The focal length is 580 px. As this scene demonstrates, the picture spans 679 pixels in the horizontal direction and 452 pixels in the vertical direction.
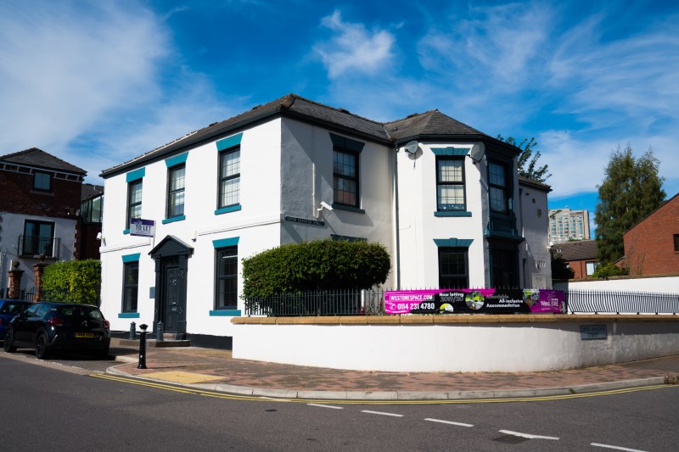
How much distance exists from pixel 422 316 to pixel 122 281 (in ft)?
46.3

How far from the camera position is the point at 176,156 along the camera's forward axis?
2072cm

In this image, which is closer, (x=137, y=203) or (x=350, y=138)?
(x=350, y=138)

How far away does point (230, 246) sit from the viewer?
18.2 m

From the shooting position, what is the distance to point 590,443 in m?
6.46

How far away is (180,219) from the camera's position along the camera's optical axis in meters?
20.2

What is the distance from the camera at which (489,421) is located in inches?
305

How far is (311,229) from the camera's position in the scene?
57.4ft

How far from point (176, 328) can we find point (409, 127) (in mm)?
10902

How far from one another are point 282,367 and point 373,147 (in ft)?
29.8

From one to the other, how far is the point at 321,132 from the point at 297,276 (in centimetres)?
568

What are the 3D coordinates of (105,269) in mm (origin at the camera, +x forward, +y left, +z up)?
(23625, 9569, -1771)

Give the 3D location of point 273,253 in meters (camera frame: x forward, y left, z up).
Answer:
(15.18, 1.73, -0.71)

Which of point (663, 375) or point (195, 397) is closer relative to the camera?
point (195, 397)

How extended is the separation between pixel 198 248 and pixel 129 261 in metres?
4.65

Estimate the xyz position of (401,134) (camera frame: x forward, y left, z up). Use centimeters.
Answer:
(2064, -220, 328)

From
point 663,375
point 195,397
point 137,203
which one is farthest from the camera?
point 137,203

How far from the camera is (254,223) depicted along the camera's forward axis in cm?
1730

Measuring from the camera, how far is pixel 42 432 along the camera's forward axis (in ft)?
21.9

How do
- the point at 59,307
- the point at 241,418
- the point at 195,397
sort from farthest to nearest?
the point at 59,307 > the point at 195,397 > the point at 241,418

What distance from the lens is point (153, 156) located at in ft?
71.6

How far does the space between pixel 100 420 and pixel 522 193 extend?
19.2 meters

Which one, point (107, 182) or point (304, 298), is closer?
point (304, 298)
